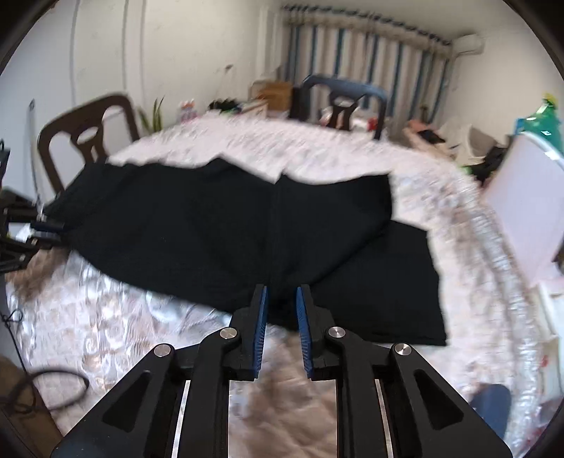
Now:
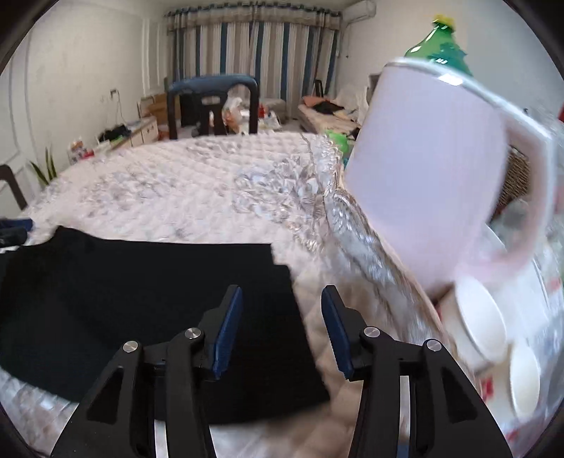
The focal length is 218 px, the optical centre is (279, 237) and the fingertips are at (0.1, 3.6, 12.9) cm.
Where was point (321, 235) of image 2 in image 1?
[457, 236]
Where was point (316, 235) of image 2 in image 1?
[454, 235]
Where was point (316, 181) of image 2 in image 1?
[454, 198]
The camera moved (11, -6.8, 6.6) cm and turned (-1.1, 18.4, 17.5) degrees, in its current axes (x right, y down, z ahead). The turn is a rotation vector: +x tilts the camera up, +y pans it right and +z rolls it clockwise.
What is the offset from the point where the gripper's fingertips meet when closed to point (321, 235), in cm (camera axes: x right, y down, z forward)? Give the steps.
Same point in image 1: (457, 236)
Lens distortion: too large to triangulate
Depth ≈ 21.2 cm
Right of the camera = (x − centre x) × depth ÷ focal length = (321 − 279) × 21.2 ÷ 218 = 4.1 cm
Down from the camera = (y − centre y) × depth ÷ focal length = (235 − 237) × 21.2 ÷ 218 = -0.2 cm
Offset = (right, down, depth) − fingertips = (4.1, -0.2, 21.2) − (0.1, 3.6, 12.9) = (4.0, -3.8, 8.3) cm
Is that point where the fingertips would close? no
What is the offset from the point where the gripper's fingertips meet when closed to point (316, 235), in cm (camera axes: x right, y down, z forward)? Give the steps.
Same point in image 1: (454, 235)
Lens distortion: too large to triangulate
Depth ≈ 23.9 cm
Right of the camera = (x − centre x) × depth ÷ focal length = (316 − 279) × 23.9 ÷ 218 = 4.1 cm
Down from the camera = (y − centre y) × depth ÷ focal length = (235 − 237) × 23.9 ÷ 218 = -0.2 cm
Offset = (right, down, depth) − fingertips = (4.1, -0.2, 23.9) − (0.1, 3.6, 12.9) = (4.0, -3.8, 11.0) cm
Is that point where the fingertips would close? no
